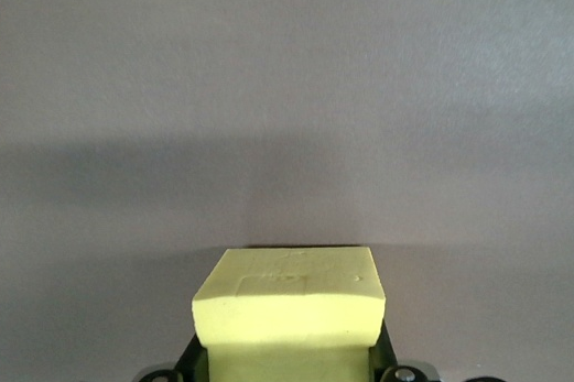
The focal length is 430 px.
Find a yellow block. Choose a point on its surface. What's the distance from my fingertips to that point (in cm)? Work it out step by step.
Where the fingertips would meet: pixel (293, 337), depth: about 16.4 cm
Yellow block: pixel (288, 318), depth: about 12.9 cm
Forward = object depth - fingertip depth = 12.9 - 16.4 = -3.5 cm
Right of the fingertips: about 0.1 cm
Down from the fingertips: about -1.8 cm
Distance = sqrt(forward^2 + right^2 + down^2) = sqrt((-3.5)^2 + 0.1^2 + (-1.8)^2) = 3.9 cm
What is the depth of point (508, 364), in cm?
20.0
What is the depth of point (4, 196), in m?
0.198
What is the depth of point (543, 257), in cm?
19.1
